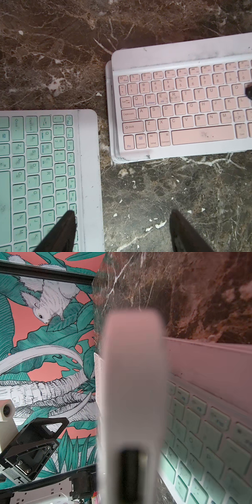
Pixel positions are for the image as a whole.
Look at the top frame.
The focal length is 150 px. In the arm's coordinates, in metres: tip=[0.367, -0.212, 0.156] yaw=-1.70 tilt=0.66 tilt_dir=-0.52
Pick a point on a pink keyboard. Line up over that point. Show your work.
Pink keyboard: at (189, 106)
Spot straight below the gripper: (95, 182)
Offset right in the picture ≈ 0.121 m
Offset up in the picture ≈ 0.099 m
Picture right, in the arm's axes = (cos(yaw), sin(yaw)) = (cos(-1.70), sin(-1.70)) = (-0.129, -0.992)
Picture up, in the arm's axes = (-sin(yaw), cos(yaw)) = (0.992, -0.129)
Move = offset right × picture right + offset up × picture up = 0.121 × (-0.129, -0.992) + 0.099 × (0.992, -0.129) = (0.083, -0.133) m
Target = tip + move = (0.367, -0.212) + (0.083, -0.133) = (0.450, -0.345) m
Length of the move = √(0.083² + (-0.133)²) = 0.157 m
Lined up before moving (within 0.02 m)? 0.157 ≥ 0.02, so no
